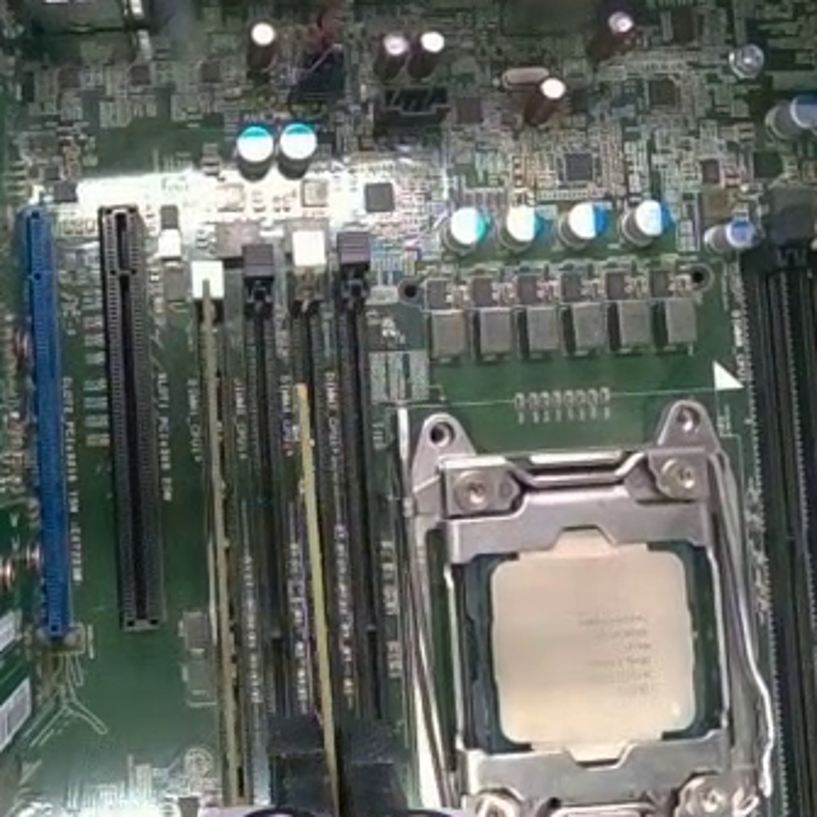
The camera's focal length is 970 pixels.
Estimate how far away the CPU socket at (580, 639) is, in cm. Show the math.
Real size ≈ 7.4 cm
Edges: (422, 648), (754, 631)
Size in the image = √((754 - 422)² + (648 - 631)²) = 332 px
Depth = focal length · real size / size in the image = 970 · 7.4 / 332 = 21.6 cm
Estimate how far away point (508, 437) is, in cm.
21.5
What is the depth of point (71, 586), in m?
0.211
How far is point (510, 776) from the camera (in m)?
0.206
